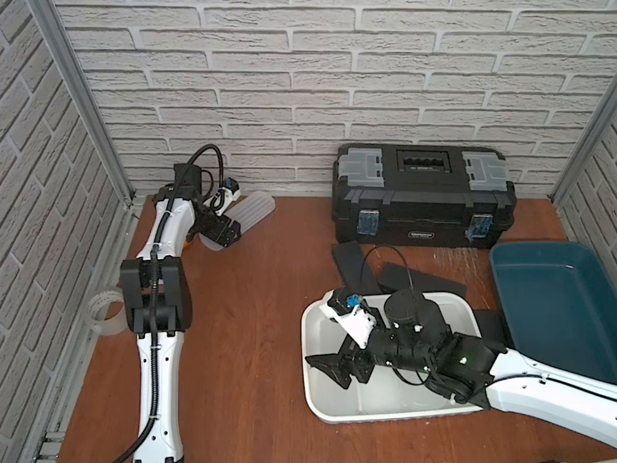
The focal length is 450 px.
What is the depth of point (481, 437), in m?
0.844
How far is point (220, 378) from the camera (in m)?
0.914
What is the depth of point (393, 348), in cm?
64.7
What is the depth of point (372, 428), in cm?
85.1
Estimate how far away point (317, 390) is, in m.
0.874
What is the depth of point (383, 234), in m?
1.070
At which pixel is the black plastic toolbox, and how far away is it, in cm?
(385, 194), 99.8 cm
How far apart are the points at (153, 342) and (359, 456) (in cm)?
42.0
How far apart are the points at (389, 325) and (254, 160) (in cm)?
73.7
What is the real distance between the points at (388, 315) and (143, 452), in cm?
42.1
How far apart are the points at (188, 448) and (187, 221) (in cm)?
41.7
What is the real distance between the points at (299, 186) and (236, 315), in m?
0.422
